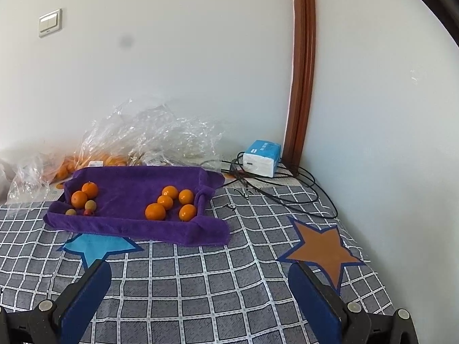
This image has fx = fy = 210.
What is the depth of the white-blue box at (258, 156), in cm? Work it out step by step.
True size ~ 9.5 cm
Opposite edges: (243, 153), (278, 161)
Size in the image = sqrt((278 - 243)**2 + (161 - 153)**2) = 36 px
Distance = focal length * true size / size in the image = 210 * 9.5 / 36 = 55.4 cm
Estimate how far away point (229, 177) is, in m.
0.553
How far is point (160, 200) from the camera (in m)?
0.411
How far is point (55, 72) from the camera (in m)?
0.442
